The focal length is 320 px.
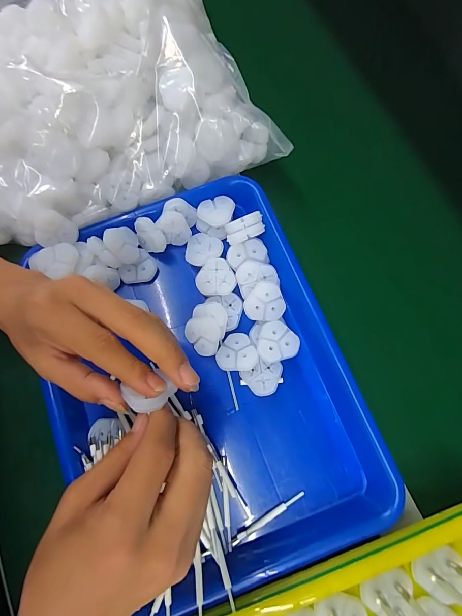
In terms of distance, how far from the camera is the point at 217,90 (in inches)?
12.55

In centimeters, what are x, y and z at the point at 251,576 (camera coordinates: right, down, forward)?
(1.5, 20.2, 24.3)

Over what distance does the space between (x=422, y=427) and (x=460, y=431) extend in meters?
0.07

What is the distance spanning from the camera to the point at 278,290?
29.4cm

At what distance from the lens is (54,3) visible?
285 millimetres

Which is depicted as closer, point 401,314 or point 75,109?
point 75,109

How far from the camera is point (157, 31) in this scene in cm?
29.7

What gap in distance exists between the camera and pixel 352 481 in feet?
0.91

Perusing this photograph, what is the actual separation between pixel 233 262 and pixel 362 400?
16.9cm

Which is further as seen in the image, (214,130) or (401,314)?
(401,314)

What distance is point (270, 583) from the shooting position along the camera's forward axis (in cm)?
24.1

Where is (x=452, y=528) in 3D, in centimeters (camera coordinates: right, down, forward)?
(16.0, 16.0, 24.0)

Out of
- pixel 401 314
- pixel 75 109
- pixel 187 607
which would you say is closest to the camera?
pixel 187 607

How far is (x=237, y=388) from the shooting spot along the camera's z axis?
0.30 metres

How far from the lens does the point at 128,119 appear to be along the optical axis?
0.30 m

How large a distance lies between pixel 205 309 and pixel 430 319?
1.950ft

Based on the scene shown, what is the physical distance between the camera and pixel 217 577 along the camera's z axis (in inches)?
9.93

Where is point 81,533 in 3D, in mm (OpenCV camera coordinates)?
(-71, 107, 152)

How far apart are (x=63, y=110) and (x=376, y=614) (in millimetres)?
475

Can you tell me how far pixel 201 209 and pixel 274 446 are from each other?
233mm

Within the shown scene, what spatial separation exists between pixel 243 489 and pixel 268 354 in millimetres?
117

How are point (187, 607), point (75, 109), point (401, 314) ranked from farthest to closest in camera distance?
point (401, 314) > point (75, 109) > point (187, 607)
